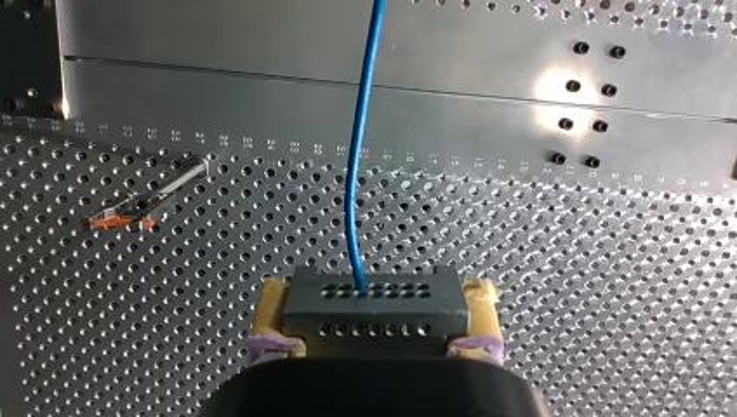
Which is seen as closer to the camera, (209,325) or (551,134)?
(551,134)

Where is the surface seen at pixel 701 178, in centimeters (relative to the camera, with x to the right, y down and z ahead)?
(28.9, -4.0, 46.0)

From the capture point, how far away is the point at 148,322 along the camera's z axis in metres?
0.50

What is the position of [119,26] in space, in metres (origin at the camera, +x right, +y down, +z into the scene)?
(-0.199, -0.155, 0.416)

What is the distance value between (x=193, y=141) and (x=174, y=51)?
7.3 cm

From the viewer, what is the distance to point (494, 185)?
0.46 metres

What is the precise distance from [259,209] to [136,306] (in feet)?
0.51

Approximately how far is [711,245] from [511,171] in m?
0.20

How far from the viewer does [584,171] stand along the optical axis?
17.97 inches

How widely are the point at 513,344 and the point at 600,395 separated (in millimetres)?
109

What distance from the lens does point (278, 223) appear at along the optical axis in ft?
1.53

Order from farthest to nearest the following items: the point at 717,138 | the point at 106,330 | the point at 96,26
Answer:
the point at 106,330, the point at 717,138, the point at 96,26

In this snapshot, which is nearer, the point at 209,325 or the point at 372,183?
the point at 372,183

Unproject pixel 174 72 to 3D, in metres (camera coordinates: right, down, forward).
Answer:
(-0.159, -0.123, 0.427)

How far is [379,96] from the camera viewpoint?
435 millimetres

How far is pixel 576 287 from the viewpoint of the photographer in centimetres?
49.1

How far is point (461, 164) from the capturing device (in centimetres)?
45.4

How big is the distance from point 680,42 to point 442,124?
0.659 feet

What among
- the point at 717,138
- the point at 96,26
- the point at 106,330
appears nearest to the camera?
the point at 96,26

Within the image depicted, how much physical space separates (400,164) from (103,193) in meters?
0.26

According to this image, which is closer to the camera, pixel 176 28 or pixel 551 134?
pixel 176 28

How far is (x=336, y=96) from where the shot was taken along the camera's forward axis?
435mm

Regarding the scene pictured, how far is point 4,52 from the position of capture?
41.7 cm
